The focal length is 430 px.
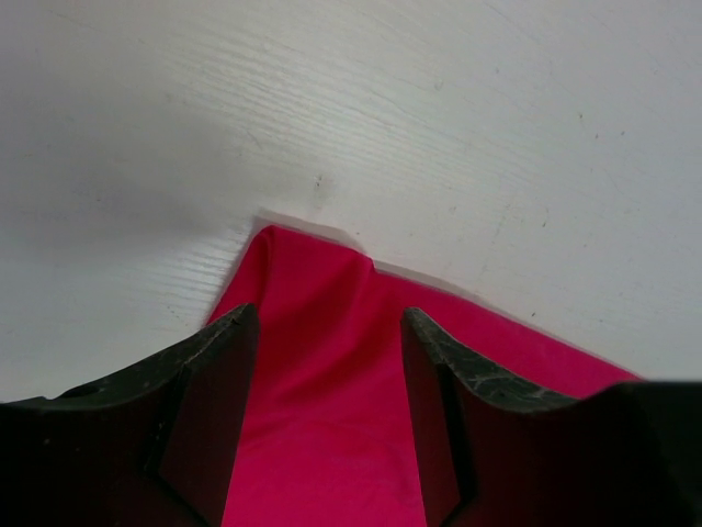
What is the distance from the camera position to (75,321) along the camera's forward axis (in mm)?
172

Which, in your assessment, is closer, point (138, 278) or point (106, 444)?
point (106, 444)

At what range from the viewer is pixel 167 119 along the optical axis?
0.156 metres

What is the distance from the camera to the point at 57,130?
14.5 centimetres

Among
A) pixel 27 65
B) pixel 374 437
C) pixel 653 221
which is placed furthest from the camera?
pixel 653 221

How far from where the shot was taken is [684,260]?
1.055ft

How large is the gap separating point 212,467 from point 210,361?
26mm

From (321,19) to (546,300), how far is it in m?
0.216

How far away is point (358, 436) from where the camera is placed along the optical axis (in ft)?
0.837

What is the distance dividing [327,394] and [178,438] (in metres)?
0.142

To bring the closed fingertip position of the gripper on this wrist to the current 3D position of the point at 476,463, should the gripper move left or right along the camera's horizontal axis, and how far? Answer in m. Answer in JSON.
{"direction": "right", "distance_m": 0.026}

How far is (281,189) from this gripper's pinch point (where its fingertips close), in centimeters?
6.4

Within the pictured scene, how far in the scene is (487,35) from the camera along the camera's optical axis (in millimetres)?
190

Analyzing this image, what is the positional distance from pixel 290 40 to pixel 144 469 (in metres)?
0.151

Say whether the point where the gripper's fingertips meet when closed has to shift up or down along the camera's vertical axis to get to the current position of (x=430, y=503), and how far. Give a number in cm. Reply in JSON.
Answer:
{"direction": "down", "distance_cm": 3.9}

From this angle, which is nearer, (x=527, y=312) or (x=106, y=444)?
(x=106, y=444)

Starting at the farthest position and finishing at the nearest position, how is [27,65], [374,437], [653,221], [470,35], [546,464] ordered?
[653,221] > [374,437] > [470,35] > [27,65] > [546,464]

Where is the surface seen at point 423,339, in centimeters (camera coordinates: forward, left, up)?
(11.0, -2.1, -1.8)

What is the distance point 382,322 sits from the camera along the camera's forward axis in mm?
222

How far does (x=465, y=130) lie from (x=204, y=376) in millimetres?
167

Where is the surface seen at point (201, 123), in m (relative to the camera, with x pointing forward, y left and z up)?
(0.161, 0.053, 0.054)

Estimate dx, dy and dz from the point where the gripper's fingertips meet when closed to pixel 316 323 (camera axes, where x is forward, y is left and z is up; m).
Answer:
(0.057, 0.007, -0.010)

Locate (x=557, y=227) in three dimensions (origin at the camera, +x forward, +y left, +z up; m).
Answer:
(0.256, -0.129, 0.024)

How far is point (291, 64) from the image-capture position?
0.165m

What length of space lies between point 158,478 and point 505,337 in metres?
0.234

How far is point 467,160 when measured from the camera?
0.213 m

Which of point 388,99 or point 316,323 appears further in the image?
point 316,323
